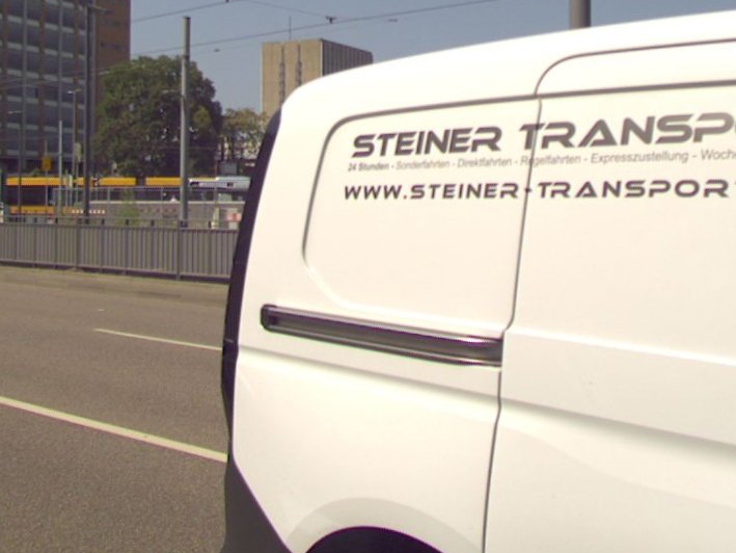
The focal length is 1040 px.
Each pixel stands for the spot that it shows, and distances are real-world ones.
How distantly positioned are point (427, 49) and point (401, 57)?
0.25 feet

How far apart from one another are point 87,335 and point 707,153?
10474 millimetres

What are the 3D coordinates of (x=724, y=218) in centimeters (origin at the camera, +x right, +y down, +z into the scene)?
(59, -9, 172)

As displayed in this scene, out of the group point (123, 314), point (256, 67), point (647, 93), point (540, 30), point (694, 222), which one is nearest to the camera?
point (694, 222)

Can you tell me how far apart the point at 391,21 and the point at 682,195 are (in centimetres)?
85

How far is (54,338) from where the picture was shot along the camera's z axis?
1112 cm

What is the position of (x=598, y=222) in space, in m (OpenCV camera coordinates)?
(0.42, -0.09, 1.88)

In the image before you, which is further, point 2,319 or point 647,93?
point 2,319

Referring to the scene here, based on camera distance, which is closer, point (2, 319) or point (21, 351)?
point (21, 351)

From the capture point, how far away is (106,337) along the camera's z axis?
1125 centimetres

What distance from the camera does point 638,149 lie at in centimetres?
189

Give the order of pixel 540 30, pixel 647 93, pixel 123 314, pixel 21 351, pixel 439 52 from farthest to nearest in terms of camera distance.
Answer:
pixel 123 314 → pixel 21 351 → pixel 439 52 → pixel 540 30 → pixel 647 93

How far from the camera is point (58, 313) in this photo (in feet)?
45.7

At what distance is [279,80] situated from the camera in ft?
8.54

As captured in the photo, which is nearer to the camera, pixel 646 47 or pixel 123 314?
pixel 646 47

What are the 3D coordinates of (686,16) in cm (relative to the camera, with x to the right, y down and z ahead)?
(60, -48, 192)

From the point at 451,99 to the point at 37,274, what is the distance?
17620 mm

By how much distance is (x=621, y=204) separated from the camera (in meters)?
1.85

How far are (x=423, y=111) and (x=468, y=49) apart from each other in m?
0.17

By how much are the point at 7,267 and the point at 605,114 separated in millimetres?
20021

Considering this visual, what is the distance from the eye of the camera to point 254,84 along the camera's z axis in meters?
2.63

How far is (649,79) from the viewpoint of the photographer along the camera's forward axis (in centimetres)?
193

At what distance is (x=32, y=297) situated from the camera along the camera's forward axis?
1629cm
